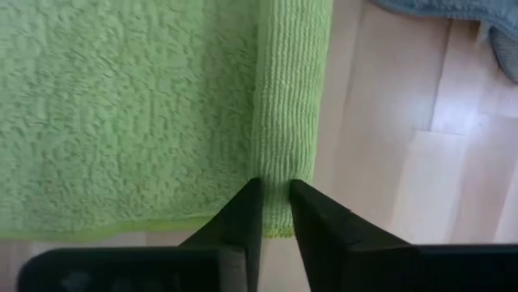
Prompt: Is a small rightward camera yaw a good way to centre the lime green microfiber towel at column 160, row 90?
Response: No

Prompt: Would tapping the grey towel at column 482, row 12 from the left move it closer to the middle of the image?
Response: No

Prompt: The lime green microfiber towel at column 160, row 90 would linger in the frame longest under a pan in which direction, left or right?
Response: Left

